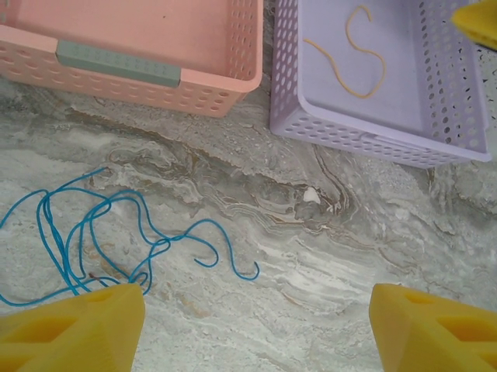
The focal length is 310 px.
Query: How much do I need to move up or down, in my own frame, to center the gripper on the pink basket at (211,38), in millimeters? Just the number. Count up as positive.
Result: 75
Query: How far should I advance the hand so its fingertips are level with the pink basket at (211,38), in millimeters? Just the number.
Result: 302
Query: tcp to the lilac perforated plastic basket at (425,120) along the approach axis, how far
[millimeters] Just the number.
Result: 358
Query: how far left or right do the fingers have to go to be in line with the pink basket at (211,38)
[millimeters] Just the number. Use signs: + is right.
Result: -50
